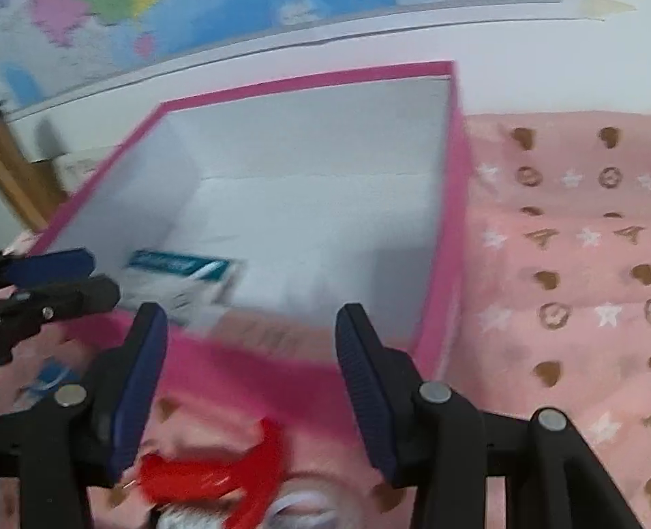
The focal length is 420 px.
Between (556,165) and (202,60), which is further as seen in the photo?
(202,60)

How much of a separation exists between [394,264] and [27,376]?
0.345 meters

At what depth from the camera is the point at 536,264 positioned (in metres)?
0.279

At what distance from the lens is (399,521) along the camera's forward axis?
190 millimetres

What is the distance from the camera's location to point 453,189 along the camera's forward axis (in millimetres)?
194

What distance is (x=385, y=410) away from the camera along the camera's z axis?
0.081 metres

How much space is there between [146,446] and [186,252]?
0.627ft

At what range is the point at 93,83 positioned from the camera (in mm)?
442

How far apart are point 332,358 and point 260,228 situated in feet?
0.560

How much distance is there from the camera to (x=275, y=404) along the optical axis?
20.7 centimetres

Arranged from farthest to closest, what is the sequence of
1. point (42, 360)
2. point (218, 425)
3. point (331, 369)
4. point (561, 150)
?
point (42, 360) → point (561, 150) → point (218, 425) → point (331, 369)

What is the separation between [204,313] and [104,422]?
0.232m

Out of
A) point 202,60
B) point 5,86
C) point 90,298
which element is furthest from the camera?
point 5,86

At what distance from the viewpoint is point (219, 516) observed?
0.196 meters

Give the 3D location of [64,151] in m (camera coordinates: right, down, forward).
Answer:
(-0.425, -0.179, 0.574)

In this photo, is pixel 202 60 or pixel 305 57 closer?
pixel 305 57

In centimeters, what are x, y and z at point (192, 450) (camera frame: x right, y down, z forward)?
(-8.0, 12.4, 24.4)

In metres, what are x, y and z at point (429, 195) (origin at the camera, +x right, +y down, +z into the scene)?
(0.088, -0.055, 0.343)

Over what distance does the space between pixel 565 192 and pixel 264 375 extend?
286mm

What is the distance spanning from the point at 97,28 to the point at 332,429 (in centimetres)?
47.0

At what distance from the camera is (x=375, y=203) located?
35.7cm

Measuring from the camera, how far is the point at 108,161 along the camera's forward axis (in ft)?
1.093

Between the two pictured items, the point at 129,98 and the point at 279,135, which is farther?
the point at 129,98
